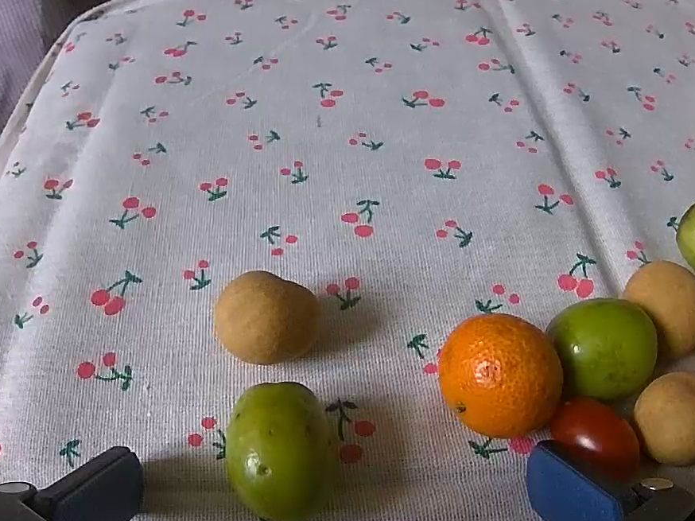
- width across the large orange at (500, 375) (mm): 32
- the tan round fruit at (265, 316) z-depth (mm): 156
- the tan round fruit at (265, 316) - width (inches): 1.2
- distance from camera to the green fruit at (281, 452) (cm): 13.1
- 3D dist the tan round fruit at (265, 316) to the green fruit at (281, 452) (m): 0.040
